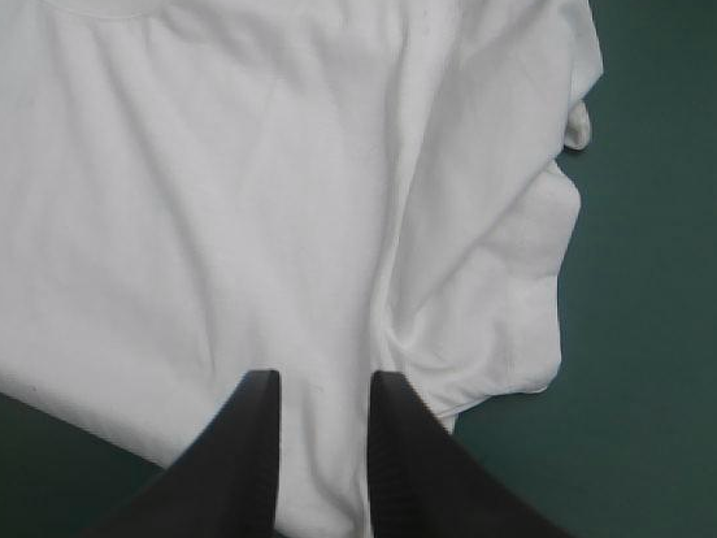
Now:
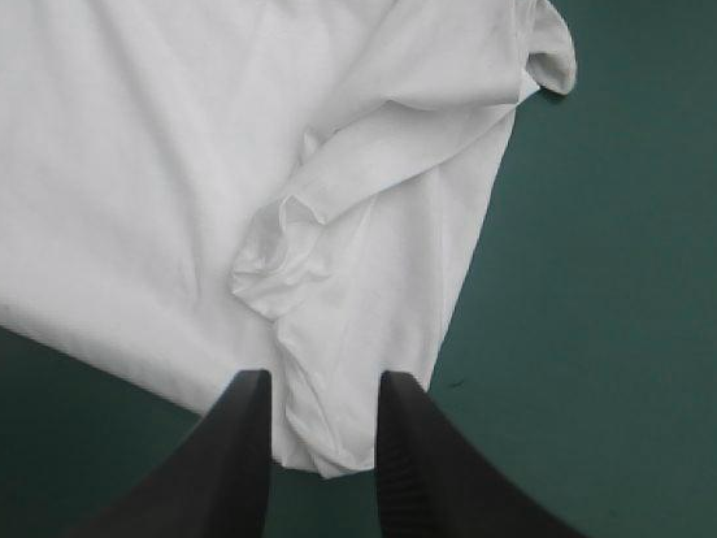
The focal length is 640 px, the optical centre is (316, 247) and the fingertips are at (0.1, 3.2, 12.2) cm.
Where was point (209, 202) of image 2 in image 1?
[226, 274]
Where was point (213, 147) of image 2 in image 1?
[230, 221]
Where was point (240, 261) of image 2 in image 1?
[253, 333]
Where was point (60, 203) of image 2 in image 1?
[87, 285]
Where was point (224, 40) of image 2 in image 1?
[237, 119]
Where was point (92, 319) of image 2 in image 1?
[112, 397]
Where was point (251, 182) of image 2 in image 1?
[266, 253]
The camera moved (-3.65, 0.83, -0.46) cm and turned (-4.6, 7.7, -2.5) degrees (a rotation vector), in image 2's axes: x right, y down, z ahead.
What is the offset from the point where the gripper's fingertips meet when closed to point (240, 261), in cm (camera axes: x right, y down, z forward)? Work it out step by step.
Match in image 1: (253, 333)
Lens distortion: small
Without the rotation = (253, 333) rotated by (4.6, -7.7, 2.5) degrees = (163, 278)
Disparity in x = 163 - 240 = -77 px
Pixels from centre = 163 - 316 = -153 px
Depth = (focal length * move right - pixels from centre * move ahead) / disparity = (640 * (-3.65) - (-153) * (-0.46)) / (-77) = (-2336 - 70.38) / (-77) = -2406.38 / (-77) = 31.3 cm
Right of the camera = (x - centre x) * depth / focal length = (240 - 316) * 31.3 / 640 = -3.7 cm
Down from the camera = (y - centre y) * depth / focal length = (261 - 247) * 31.3 / 640 = 0.7 cm
From the fingertips = (right, down, depth) - fingertips = (-3.7, 0.7, 31.3) - (0.1, 3.2, 12.2) = (-3.8, -2.5, 19.1) cm
Between the fingers? no
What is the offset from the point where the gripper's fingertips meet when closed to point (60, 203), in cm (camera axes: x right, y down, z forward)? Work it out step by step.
Match in image 1: (87, 285)
Lens distortion: small
Without the rotation = (87, 285) rotated by (4.6, -7.7, 2.5) degrees = (-16, 222)
Disparity in x = -16 - 60 = -76 px
Pixels from centre = -16 - 316 = -332 px
Depth = (focal length * move right - pixels from centre * move ahead) / disparity = (640 * (-3.65) - (-332) * (-0.46)) / (-76) = (-2336 - 152.72) / (-76) = -2488.72 / (-76) = 32.7 cm
Right of the camera = (x - centre x) * depth / focal length = (60 - 316) * 32.7 / 640 = -13.1 cm
Down from the camera = (y - centre y) * depth / focal length = (203 - 247) * 32.7 / 640 = -2.2 cm
From the fingertips = (right, down, depth) - fingertips = (-13.1, -2.2, 32.7) - (0.1, 3.2, 12.2) = (-13.2, -5.4, 20.5) cm
Between the fingers? no
